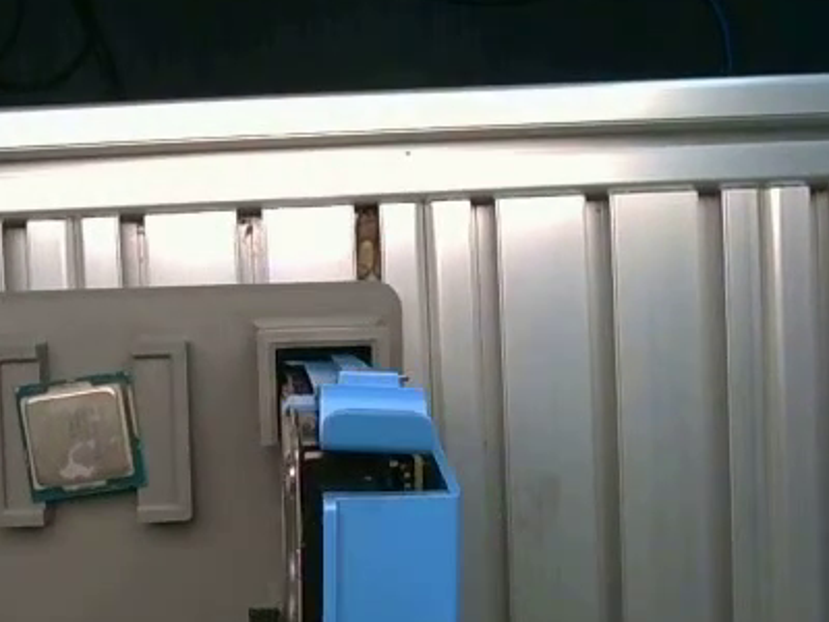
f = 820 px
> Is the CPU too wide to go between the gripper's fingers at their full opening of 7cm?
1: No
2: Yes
1
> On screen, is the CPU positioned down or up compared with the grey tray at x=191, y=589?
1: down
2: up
2
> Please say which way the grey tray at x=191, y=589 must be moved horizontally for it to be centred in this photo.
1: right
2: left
1
